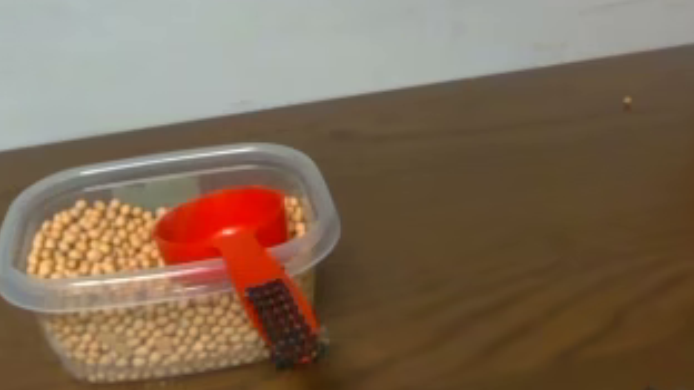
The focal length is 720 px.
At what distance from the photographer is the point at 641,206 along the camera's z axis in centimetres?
46.3

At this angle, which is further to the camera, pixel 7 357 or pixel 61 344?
pixel 7 357

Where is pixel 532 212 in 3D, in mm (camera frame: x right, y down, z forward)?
(112, 12, 462)

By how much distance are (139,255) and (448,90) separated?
36.7 centimetres

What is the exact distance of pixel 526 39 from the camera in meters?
0.657

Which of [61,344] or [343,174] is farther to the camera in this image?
[343,174]

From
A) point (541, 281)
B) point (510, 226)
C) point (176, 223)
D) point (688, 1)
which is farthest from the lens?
point (688, 1)

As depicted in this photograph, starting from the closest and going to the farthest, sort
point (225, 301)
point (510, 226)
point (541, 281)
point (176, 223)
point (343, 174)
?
point (225, 301), point (176, 223), point (541, 281), point (510, 226), point (343, 174)

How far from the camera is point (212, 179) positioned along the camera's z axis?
15.23 inches

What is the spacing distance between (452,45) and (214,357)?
0.399m

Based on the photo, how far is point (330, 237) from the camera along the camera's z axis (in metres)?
0.318

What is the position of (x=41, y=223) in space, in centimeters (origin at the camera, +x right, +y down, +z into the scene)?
(-15.5, 1.5, 35.0)

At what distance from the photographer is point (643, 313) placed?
1.234ft

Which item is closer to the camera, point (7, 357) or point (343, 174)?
point (7, 357)

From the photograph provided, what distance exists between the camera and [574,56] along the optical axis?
680 millimetres

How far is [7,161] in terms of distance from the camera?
0.553 meters

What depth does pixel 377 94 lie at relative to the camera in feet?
2.081

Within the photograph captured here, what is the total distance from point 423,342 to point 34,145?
38.3 centimetres

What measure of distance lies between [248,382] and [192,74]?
0.322m

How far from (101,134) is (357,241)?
0.886 ft

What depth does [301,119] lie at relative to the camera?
599 mm

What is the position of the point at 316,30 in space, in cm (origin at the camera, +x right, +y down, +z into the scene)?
(-2.6, -13.4, 60.0)

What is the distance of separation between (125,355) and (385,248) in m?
0.172
